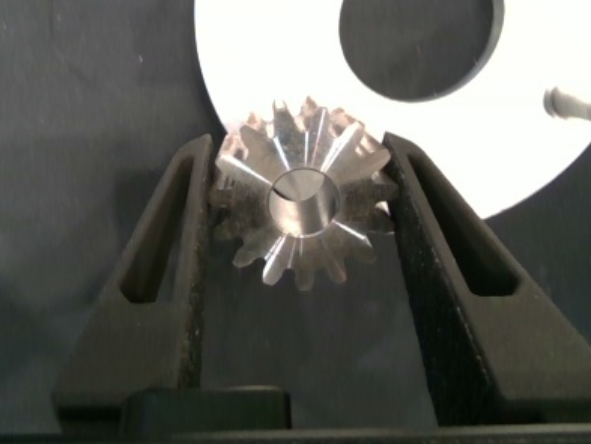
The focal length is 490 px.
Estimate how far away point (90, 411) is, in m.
0.06
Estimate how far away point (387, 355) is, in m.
0.19
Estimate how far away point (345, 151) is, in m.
0.10
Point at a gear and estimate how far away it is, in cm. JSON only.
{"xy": [303, 185], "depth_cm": 10.4}
